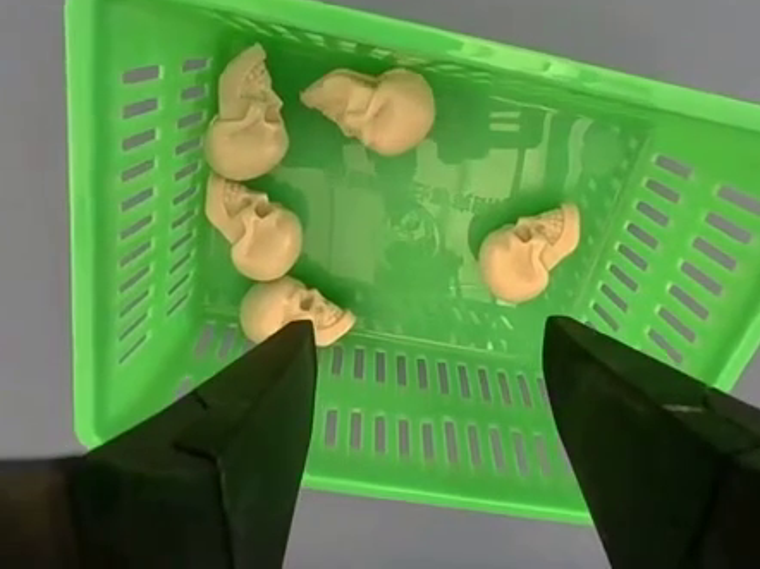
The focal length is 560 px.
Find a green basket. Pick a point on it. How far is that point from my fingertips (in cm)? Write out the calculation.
Where the fingertips would meet: at (428, 353), depth ≈ 10.9 cm
Green basket: at (116, 155), depth ≈ 11.3 cm
Forward = object depth − fingertip depth = 11.3 − 10.9 = 0.4 cm
Right of the fingertips ≈ -6.3 cm
Down from the fingertips ≈ -3.9 cm
Distance = √(forward² + right² + down²) = √(0.4² + (-6.3)² + (-3.9)²) = 7.4 cm
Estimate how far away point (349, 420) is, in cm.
16.1
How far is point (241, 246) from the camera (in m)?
0.154
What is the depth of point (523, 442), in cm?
16.7
